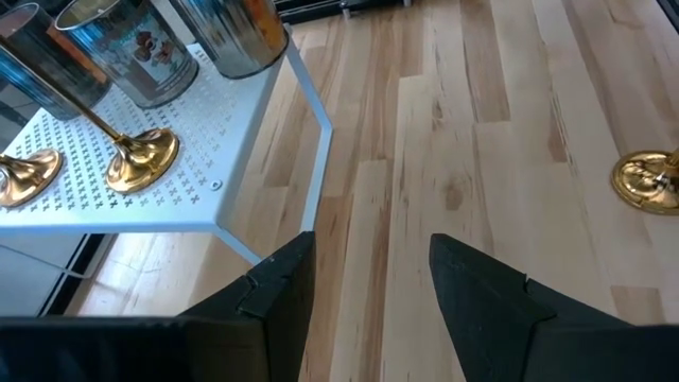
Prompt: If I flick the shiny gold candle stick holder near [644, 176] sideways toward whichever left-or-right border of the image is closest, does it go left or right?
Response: Right

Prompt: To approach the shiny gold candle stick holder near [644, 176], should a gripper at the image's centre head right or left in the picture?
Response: Right

